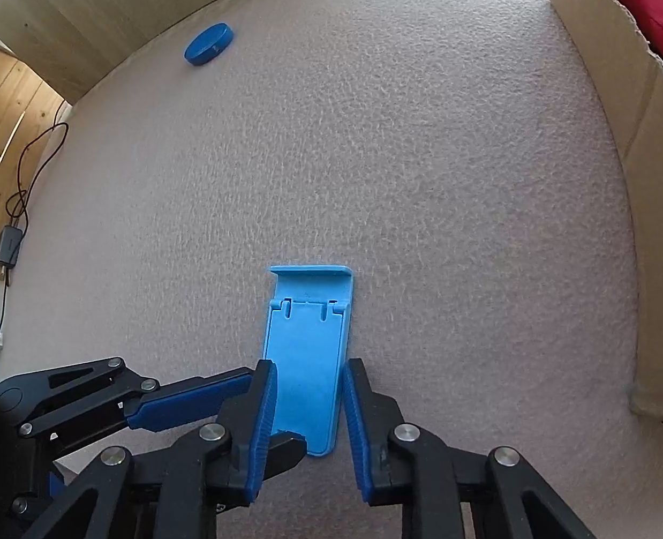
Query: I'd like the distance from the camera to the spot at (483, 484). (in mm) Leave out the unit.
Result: 63
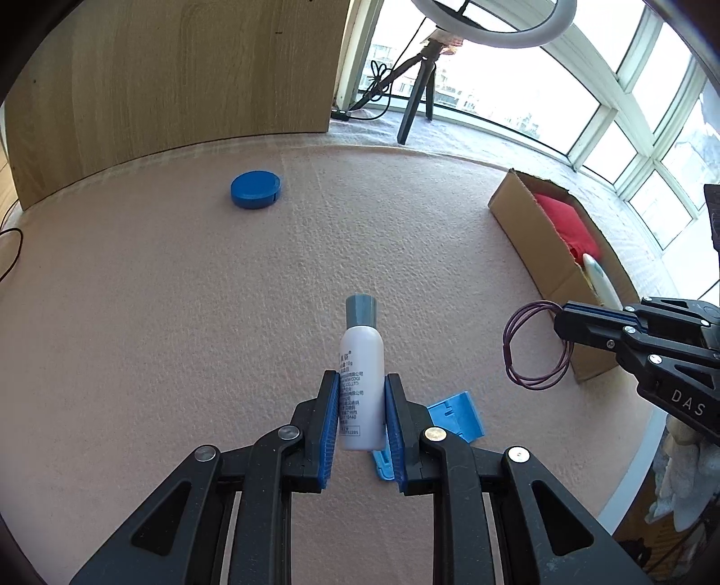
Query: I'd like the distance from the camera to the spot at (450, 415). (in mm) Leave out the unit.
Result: 168
